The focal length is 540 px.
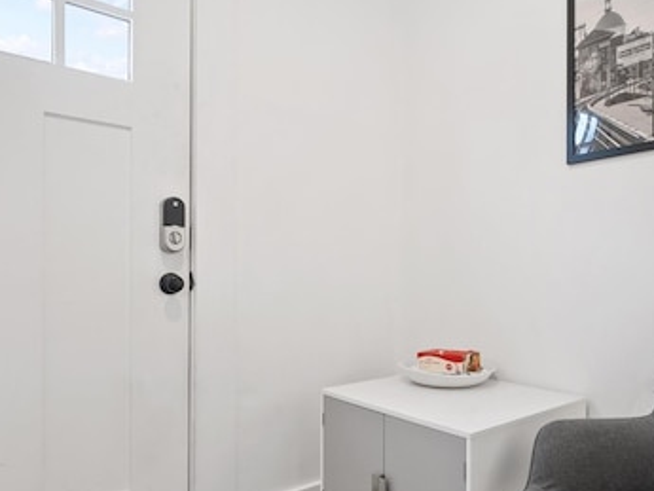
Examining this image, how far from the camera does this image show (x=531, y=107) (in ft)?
6.33

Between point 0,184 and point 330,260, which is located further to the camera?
point 330,260

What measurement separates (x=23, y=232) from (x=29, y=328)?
10.7 inches

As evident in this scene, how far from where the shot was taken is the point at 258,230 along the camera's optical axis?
6.75 feet

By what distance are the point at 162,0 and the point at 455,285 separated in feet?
4.78

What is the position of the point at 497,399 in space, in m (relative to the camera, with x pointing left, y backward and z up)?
(-0.55, -1.65, -0.50)

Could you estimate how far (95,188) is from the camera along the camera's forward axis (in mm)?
1749

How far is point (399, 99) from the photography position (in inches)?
98.9

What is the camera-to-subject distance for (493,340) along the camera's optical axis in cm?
200

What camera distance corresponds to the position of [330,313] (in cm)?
222

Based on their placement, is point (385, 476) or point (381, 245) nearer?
point (385, 476)

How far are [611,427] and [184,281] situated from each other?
1.38 metres

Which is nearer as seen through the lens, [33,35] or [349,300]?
[33,35]

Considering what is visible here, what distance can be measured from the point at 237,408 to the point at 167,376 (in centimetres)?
29

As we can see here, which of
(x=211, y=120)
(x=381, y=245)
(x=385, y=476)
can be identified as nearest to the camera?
(x=385, y=476)

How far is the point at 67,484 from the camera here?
5.40 feet

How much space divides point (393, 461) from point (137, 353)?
0.88 m

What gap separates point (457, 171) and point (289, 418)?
3.95 feet

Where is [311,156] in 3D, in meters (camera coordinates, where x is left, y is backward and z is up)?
(0.05, -2.22, 0.35)

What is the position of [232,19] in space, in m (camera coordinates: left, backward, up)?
(0.32, -2.03, 0.79)

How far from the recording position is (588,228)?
171 cm

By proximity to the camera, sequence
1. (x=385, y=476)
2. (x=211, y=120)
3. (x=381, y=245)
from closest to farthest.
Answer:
(x=385, y=476)
(x=211, y=120)
(x=381, y=245)

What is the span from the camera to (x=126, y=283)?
70.1 inches
